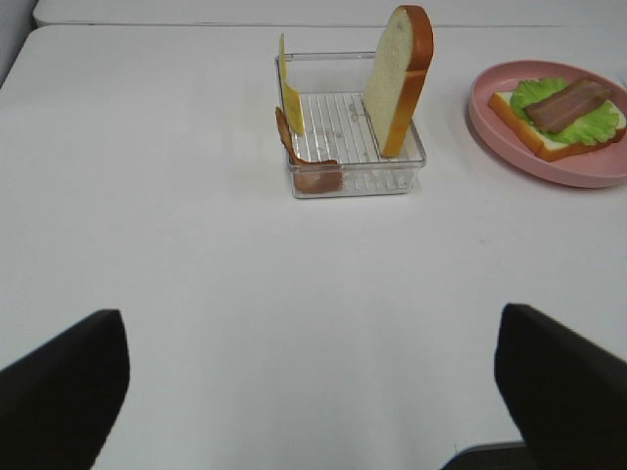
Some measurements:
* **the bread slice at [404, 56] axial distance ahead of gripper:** 38 centimetres
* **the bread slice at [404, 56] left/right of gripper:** Right
